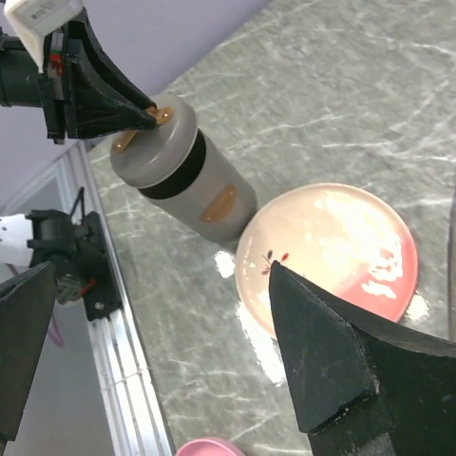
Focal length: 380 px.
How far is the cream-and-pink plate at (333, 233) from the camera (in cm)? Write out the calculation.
True span ≈ 20.8 cm
Edges: (236, 266), (414, 246)
Span in pixels = √((414 − 236)² + (266 − 246)²) = 179 px
Distance from the camera = focal length × true span / span in pixels = 380 × 20.8 / 179 = 44.2 cm
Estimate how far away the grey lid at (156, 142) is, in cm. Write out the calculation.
True span ≈ 10.2 cm
Edges: (127, 182), (186, 103)
Span in pixels = √((186 − 127)² + (182 − 103)²) = 99 px
Distance from the camera = focal length × true span / span in pixels = 380 × 10.2 / 99 = 39.2 cm
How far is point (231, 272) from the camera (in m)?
0.522
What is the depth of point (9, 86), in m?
0.308
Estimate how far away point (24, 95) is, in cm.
31.5
